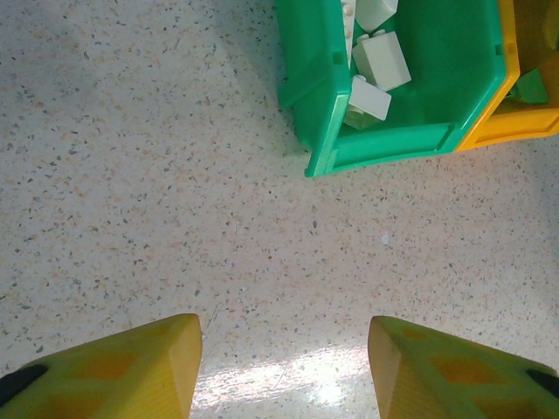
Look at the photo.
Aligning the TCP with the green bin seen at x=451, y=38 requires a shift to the right.
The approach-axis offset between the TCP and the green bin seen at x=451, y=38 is 188 mm.
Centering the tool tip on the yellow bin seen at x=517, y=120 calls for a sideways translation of 176 mm to the right.
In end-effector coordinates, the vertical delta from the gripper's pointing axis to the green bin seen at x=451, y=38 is 72 mm up.
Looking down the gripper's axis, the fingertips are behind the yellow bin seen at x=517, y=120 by 194 mm.
